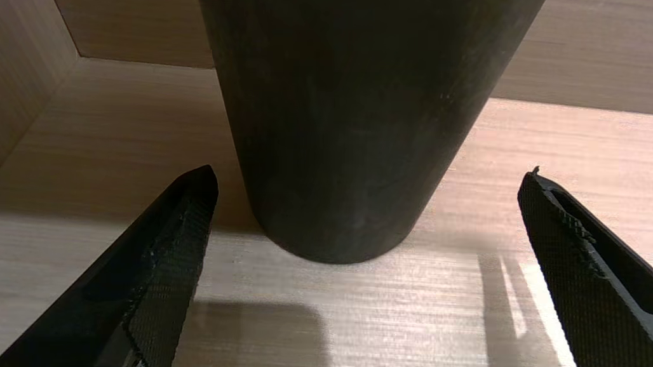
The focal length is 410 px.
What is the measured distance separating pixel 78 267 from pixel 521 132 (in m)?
0.168

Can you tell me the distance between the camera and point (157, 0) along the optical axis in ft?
0.532

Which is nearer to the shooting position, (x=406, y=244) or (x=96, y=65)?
(x=406, y=244)

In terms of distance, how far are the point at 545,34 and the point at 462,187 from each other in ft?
0.230

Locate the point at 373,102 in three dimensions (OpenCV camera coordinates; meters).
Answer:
(0.008, -0.014, 0.071)

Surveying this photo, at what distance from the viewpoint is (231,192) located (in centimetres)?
14.0

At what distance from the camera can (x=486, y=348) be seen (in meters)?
0.110

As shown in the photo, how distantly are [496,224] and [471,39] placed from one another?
90 mm

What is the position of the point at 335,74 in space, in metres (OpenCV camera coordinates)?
(0.001, -0.017, 0.067)

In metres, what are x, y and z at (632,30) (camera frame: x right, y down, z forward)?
(0.117, -0.058, 0.156)

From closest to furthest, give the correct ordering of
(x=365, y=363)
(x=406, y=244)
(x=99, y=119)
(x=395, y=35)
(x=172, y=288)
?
(x=395, y=35) < (x=172, y=288) < (x=365, y=363) < (x=406, y=244) < (x=99, y=119)

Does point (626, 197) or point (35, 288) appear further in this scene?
point (626, 197)

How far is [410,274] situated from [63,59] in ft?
0.530

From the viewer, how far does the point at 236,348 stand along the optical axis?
10.7 centimetres

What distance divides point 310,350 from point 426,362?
0.031m

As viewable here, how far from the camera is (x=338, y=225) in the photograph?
10.5 cm

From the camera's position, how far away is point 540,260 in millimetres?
102

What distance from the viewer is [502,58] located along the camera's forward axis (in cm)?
7.5

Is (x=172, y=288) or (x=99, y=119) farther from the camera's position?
(x=99, y=119)

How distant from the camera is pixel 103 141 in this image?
0.152 m

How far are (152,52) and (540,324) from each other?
178 mm

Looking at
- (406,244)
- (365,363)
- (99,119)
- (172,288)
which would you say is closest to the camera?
(172,288)

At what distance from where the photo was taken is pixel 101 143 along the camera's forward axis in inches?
5.96
